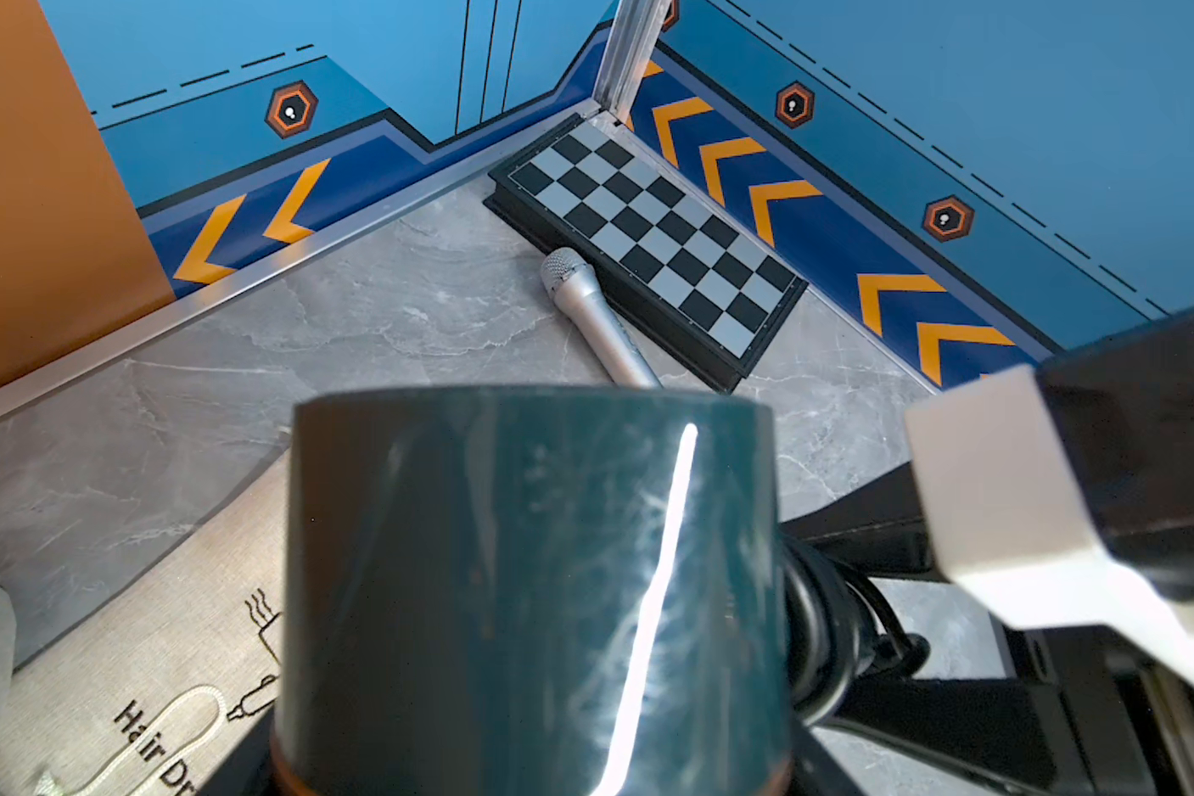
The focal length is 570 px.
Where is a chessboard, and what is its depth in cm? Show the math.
Pixel: (693, 280)
Edges: (529, 146), (769, 341)
Span in pixels = sqrt((769 - 529)**2 + (341 - 146)**2) = 309 px
Actual span ~ 31.3 cm
Depth = focal length * actual span / span in pixels = 570 * 31.3 / 309 = 57.7 cm
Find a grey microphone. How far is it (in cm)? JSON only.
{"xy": [568, 273], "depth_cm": 52.5}
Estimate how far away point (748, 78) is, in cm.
66.5
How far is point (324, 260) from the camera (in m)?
0.531
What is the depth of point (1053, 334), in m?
0.577
